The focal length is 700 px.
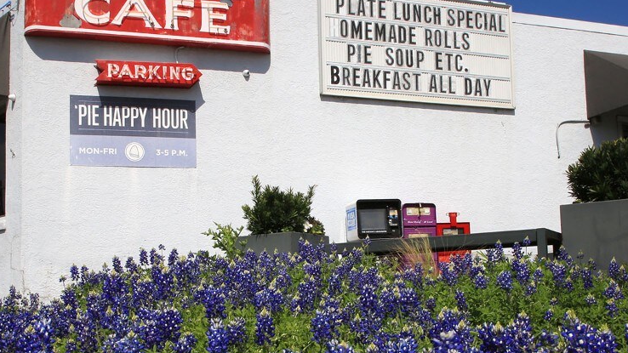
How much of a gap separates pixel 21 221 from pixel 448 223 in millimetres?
7153

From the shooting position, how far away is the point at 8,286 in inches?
441

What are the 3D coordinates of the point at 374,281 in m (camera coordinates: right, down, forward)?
(0.48, 0.83, 5.50)

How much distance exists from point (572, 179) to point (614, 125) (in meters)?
5.58

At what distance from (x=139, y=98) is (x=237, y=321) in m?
8.53

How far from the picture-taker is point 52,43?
452 inches

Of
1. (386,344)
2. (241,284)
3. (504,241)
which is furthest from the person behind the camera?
(504,241)

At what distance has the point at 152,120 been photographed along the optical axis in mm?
11717

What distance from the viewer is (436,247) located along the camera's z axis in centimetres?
1005

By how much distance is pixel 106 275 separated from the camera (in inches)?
279

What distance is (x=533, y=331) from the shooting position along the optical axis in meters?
3.67

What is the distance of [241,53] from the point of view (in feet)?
40.2

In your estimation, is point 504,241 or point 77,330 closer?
point 77,330

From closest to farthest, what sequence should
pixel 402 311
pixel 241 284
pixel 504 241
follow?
pixel 402 311
pixel 241 284
pixel 504 241

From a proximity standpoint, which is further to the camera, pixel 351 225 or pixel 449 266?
pixel 351 225

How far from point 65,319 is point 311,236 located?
5.60 m

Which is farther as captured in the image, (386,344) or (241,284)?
(241,284)

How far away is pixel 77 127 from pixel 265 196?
3.33 m

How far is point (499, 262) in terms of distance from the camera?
630cm

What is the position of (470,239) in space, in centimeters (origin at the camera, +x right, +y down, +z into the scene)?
(220, 89, 975)

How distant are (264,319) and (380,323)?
25.8 inches

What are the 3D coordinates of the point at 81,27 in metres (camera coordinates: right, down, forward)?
(-3.67, -2.34, 11.45)

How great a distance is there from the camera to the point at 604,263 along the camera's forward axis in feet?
26.5
